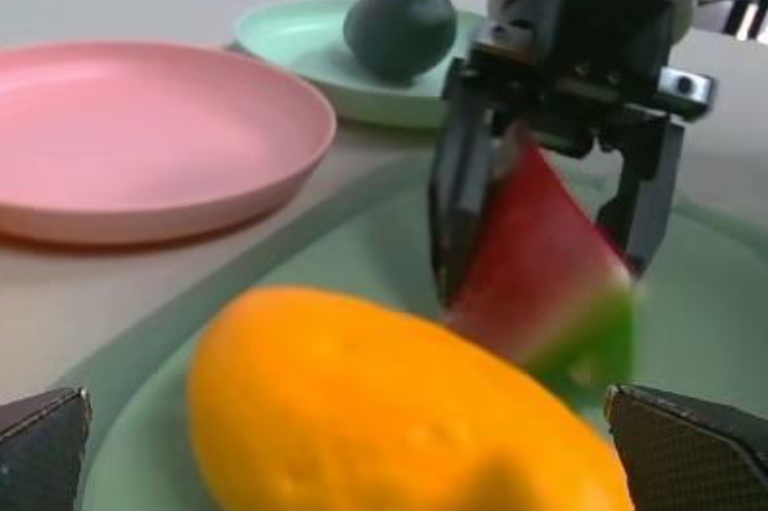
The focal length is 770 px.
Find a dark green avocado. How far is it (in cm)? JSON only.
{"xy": [402, 27], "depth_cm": 38.7}
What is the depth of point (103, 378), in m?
0.218
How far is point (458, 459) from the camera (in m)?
0.124
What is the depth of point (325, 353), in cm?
14.5
